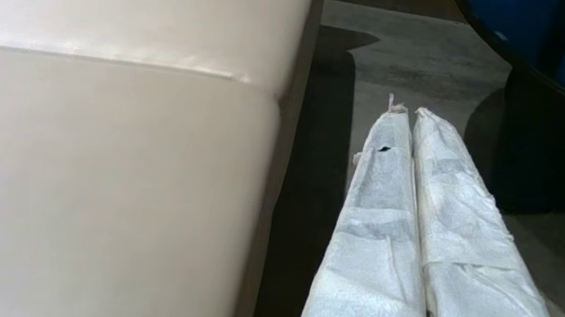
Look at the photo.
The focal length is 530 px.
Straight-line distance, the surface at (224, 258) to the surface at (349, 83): 1.076 m.
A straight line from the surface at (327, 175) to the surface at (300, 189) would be 0.074 m long.
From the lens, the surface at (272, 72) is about 0.625 m away.
